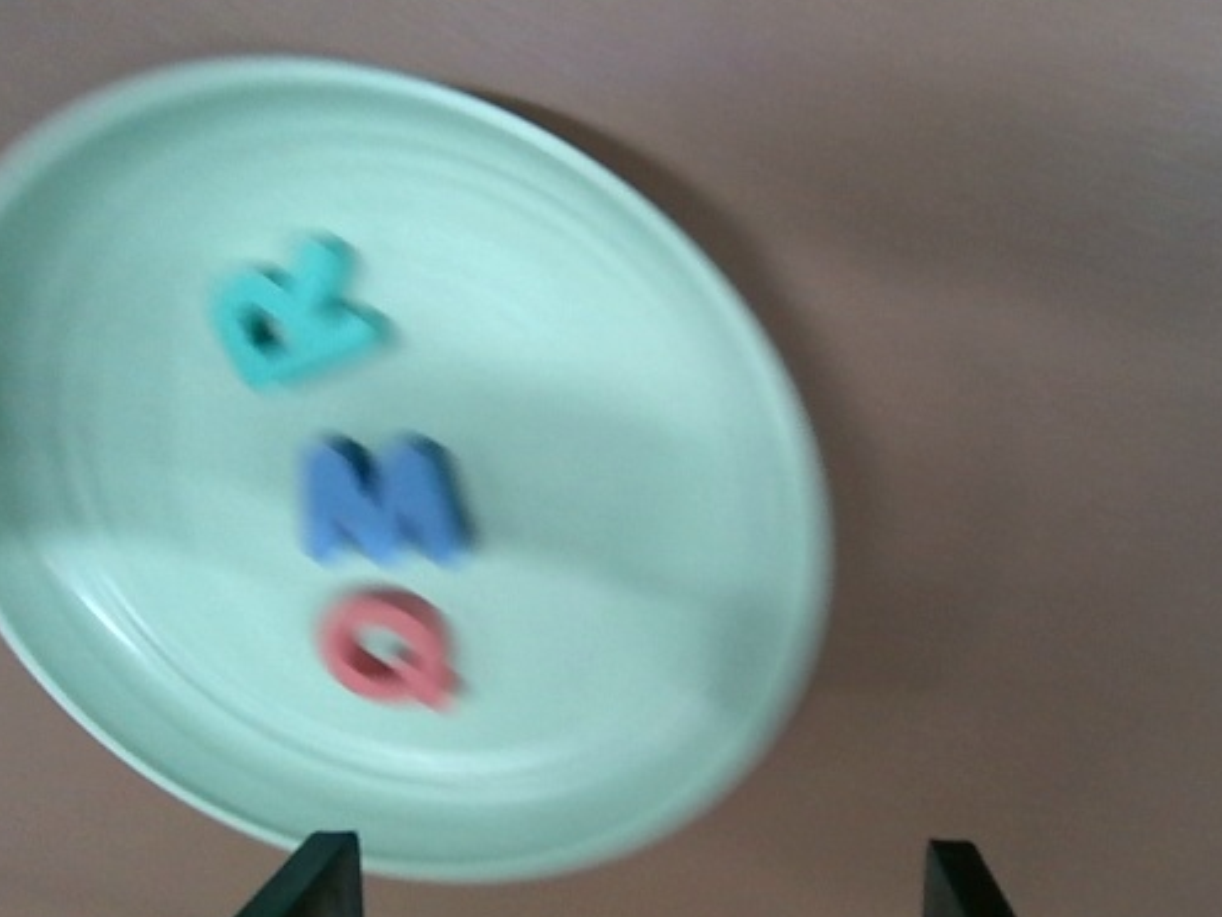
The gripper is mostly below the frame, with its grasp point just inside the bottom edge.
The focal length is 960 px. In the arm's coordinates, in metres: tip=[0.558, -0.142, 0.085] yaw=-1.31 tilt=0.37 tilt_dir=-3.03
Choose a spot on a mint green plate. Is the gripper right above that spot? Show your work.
Mint green plate: pixel (634, 607)
Spot straight below the gripper: (681, 631)
Offset right in the picture ≈ -0.011 m
Offset up in the picture ≈ 0.005 m
Picture right, in the arm's axes = (cos(yaw), sin(yaw)) = (cos(-1.31), sin(-1.31)) = (0.258, -0.966)
Picture up, in the arm's axes = (-sin(yaw), cos(yaw)) = (0.966, 0.258)
Move = offset right · picture right + offset up · picture up = -0.011 · (0.258, -0.966) + 0.005 · (0.966, 0.258) = (0.002, 0.012) m
New position = tip + move = (0.558, -0.142) + (0.002, 0.012) = (0.560, -0.130) m
Length of the move = √(0.002² + 0.012²) = 0.012 m
Lined up (within 0.02 m)? 0.012 < 0.02, so yes
